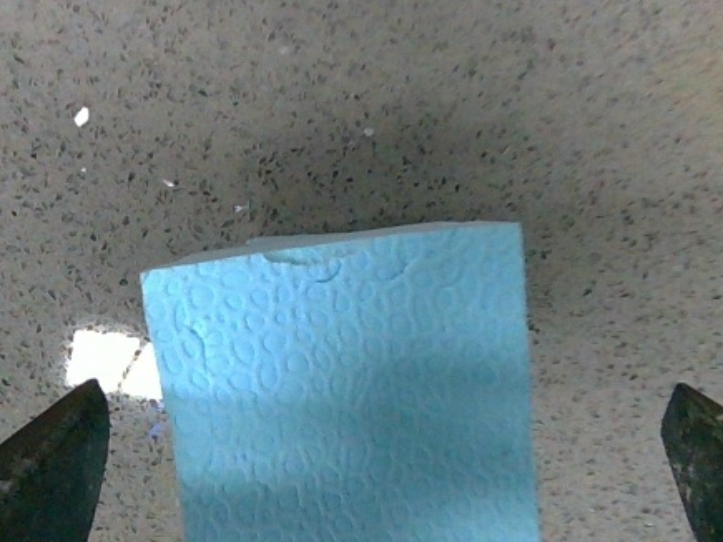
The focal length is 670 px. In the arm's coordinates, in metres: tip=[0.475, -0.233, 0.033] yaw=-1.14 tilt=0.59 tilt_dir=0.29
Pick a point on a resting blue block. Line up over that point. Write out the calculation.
Resting blue block: pixel (346, 373)
Going straight down, the gripper lands at: (385, 408)
Error right in the picture ~ -0.006 m
Error up in the picture ~ 0.005 m
Picture right, in the arm's axes = (cos(yaw), sin(yaw)) = (cos(-1.14), sin(-1.14)) = (0.418, -0.909)
Picture up, in the arm's axes = (-sin(yaw), cos(yaw)) = (0.909, 0.418)
Move = error right * picture right + error up * picture up = -0.006 * (0.418, -0.909) + 0.005 * (0.909, 0.418) = (0.002, 0.008) m
Goal = tip + move = (0.475, -0.233) + (0.002, 0.008) = (0.477, -0.225) m
Length of the move = sqrt(0.002**2 + 0.008**2) = 0.008 m
Lined up to begin with (within 0.02 m)? 0.008 < 0.02, so yes
